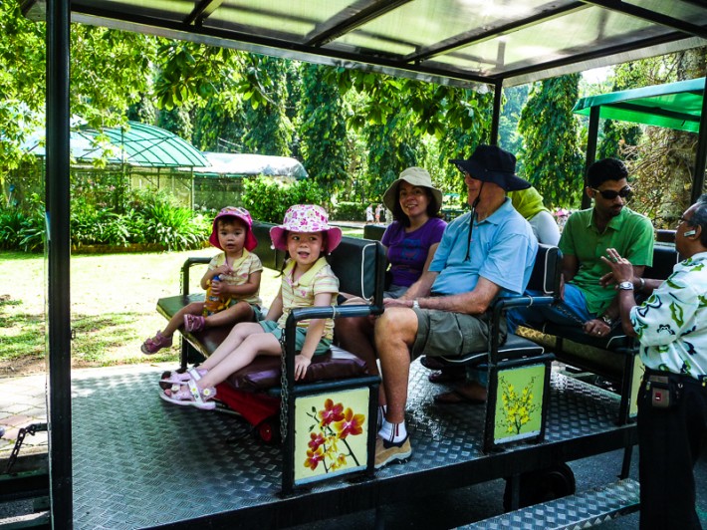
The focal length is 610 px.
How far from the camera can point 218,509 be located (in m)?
2.35

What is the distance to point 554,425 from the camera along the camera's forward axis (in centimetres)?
341

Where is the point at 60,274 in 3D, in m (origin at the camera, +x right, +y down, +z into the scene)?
(-0.95, 0.03, 1.97)

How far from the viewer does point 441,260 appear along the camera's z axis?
12.5ft

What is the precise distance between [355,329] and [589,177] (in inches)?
72.5

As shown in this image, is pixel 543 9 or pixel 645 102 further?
pixel 645 102

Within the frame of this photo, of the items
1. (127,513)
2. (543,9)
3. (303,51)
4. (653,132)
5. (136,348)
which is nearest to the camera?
(127,513)

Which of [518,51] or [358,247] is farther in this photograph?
[518,51]

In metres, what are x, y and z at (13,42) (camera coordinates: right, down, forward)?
(-3.92, -2.56, 7.02)

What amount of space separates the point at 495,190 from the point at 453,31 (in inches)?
53.8

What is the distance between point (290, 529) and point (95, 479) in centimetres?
152

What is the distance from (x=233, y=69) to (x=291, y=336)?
6.30m

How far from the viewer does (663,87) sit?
20.7 feet

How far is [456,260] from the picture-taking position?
3.64 meters

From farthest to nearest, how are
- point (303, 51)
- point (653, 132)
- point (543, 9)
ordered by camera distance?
point (653, 132) → point (303, 51) → point (543, 9)

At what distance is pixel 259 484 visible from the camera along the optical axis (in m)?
2.56

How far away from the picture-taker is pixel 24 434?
9.40 feet

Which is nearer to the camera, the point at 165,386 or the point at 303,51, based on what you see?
the point at 165,386

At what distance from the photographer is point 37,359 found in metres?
6.39

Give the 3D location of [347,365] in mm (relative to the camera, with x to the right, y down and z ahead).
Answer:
(-29, 452, 2752)

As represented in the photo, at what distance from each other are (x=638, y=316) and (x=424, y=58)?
2.86 metres

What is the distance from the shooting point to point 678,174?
372 inches

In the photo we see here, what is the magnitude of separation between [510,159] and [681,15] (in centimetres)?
111
